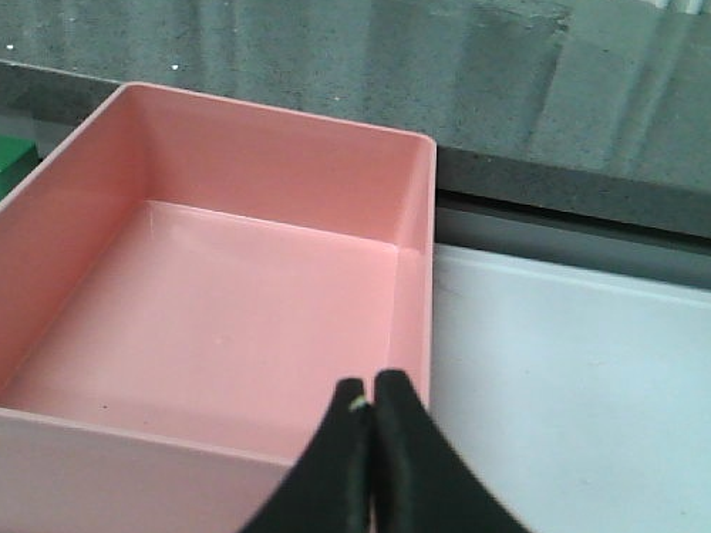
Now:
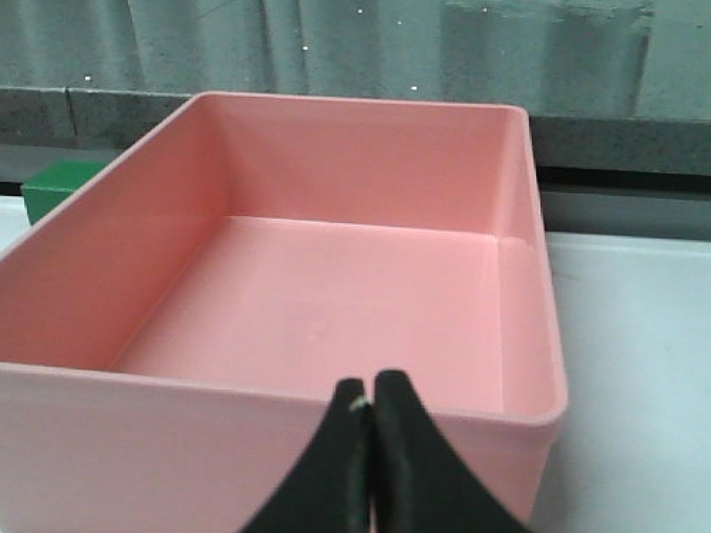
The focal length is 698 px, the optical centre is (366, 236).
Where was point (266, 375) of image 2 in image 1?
[174, 378]
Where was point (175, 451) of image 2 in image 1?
[92, 478]
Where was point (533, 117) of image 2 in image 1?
[441, 146]
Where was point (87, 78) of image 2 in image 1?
[9, 47]
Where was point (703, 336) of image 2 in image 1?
[556, 362]
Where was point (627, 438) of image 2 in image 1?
[480, 456]
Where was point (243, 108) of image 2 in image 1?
[170, 104]
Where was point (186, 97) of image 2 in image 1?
[114, 84]
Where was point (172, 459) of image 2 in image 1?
[89, 484]
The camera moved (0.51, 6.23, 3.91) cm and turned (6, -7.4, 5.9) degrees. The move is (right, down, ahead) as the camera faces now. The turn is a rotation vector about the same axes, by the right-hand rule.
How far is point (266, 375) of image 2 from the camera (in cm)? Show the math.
Same point in image 1: (174, 378)
Lens distortion: small
With the camera's turn undone = (174, 378) rotated by (-6, 7.4, -5.9) degrees = (283, 466)
Parallax in y = 466 - 375 = 91 px
Pixels from centre = 466 - 236 = 230 px
Depth = (focal length × move down - pixels from centre × move ahead) / parallax = (698 × 6.23 - 230 × 3.91) / 91 = (4348.54 - 899.3) / 91 = 3449.24 / 91 = 37.9 cm
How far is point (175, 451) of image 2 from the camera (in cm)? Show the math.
Same point in image 1: (92, 478)
Lens distortion: small
With the camera's turn undone = (92, 478) rotated by (-6, 7.4, -5.9) degrees = (212, 575)
Parallax in y = 575 - 451 = 124 px
Pixels from centre = 575 - 236 = 339 px
Depth = (focal length × move down - pixels from centre × move ahead) / parallax = (698 × 6.23 - 339 × 3.91) / 124 = (4348.54 - 1325.49) / 124 = 3023.05 / 124 = 24.4 cm
